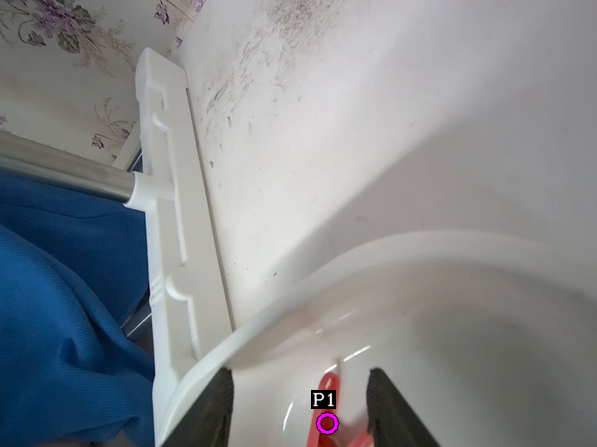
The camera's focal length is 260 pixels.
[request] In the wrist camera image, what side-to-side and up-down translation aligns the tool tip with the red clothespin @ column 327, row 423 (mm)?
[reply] right by 14 mm, down by 42 mm
